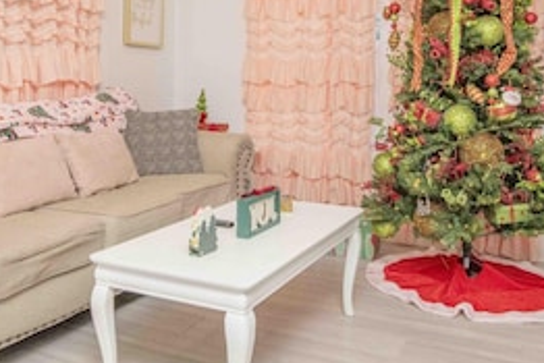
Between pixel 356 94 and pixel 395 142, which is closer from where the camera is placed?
pixel 395 142

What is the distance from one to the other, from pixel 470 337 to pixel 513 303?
1.40 ft

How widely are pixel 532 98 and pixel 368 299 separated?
4.25ft

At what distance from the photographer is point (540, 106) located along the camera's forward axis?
3.17m

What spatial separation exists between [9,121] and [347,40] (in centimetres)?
224

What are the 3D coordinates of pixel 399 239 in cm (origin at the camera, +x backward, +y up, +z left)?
(-420, -35, -82)

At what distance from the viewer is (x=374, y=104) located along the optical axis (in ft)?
13.6

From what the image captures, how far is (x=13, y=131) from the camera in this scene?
2.95 m

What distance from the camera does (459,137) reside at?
3107 millimetres

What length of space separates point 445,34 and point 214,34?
1945 millimetres

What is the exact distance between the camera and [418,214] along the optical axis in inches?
133

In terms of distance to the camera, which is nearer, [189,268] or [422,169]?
[189,268]

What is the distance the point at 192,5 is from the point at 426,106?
7.30ft

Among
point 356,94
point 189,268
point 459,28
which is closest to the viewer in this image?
point 189,268

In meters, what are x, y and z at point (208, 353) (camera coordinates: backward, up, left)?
(-2.57, -0.67, 0.26)

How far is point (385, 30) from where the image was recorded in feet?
13.3

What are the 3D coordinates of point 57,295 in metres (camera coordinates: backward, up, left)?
(-2.46, -0.44, 0.86)

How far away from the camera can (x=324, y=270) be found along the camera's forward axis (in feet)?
12.1

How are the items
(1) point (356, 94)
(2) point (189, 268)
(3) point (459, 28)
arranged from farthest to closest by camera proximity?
(1) point (356, 94)
(3) point (459, 28)
(2) point (189, 268)

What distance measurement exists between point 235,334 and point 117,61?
269cm

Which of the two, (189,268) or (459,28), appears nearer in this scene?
(189,268)

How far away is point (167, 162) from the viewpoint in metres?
3.79

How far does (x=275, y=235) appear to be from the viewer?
2502 mm
